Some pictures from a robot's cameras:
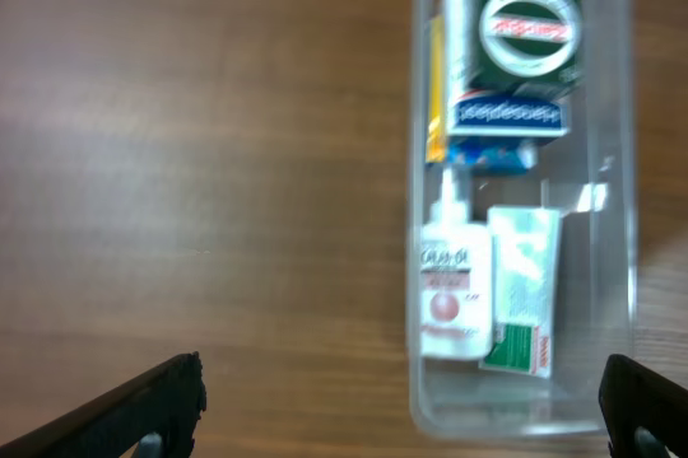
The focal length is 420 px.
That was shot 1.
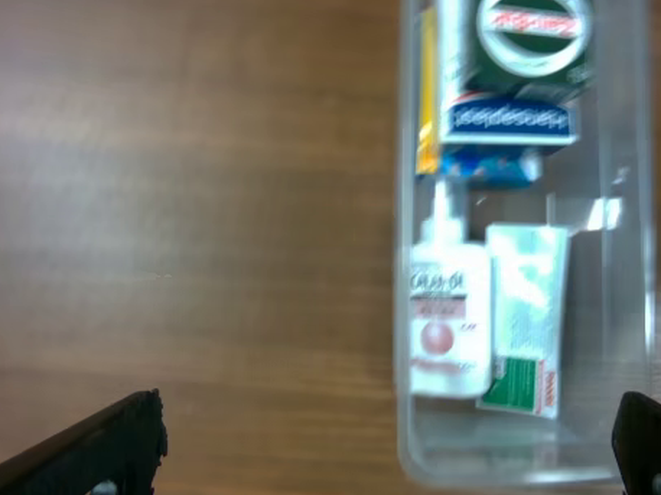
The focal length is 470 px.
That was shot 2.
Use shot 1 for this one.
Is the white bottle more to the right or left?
right
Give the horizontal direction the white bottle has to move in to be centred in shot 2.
left
